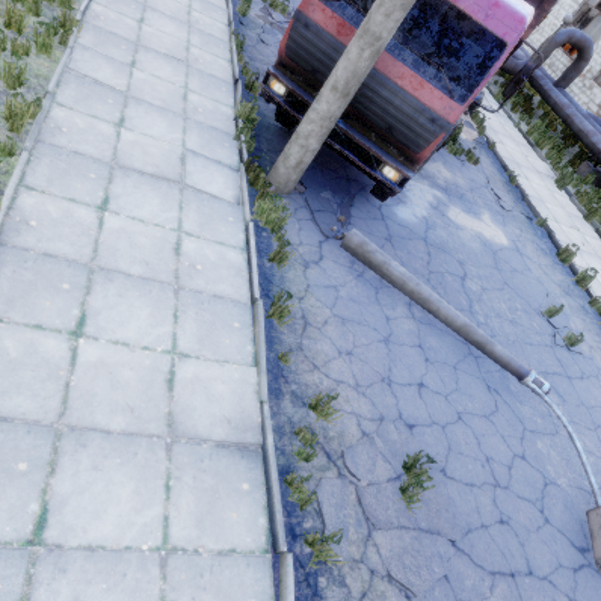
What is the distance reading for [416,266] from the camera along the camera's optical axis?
8988 mm

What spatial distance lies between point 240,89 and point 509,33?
196 inches

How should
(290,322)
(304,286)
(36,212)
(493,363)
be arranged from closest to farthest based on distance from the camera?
1. (36,212)
2. (290,322)
3. (304,286)
4. (493,363)

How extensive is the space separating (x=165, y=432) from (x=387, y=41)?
18.4 ft

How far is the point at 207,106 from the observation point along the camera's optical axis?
29.5 feet

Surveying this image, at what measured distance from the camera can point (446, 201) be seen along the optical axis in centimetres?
1158

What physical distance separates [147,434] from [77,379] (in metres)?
0.85

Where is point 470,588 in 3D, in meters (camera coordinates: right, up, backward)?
(1.78, -3.06, -5.20)

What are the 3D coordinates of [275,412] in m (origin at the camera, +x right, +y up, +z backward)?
(-0.30, -1.27, -5.37)

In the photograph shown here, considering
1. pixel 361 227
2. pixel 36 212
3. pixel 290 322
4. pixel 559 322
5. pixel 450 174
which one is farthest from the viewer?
pixel 450 174

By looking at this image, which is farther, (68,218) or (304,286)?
(304,286)

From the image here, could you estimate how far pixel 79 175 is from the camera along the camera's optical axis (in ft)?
20.3

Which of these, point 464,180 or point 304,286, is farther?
point 464,180

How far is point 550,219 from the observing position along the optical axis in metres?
14.4

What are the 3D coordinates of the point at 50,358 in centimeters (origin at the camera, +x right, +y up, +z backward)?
(-241, -56, -444)

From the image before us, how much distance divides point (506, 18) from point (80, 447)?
293 inches

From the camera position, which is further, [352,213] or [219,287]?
[352,213]

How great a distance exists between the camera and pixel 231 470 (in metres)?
4.66

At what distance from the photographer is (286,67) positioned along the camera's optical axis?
7.93m

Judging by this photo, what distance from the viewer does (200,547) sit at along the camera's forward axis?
13.3ft

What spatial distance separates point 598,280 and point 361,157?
8.59 meters

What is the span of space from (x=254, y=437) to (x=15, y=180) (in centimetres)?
403

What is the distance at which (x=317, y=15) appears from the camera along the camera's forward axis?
287 inches
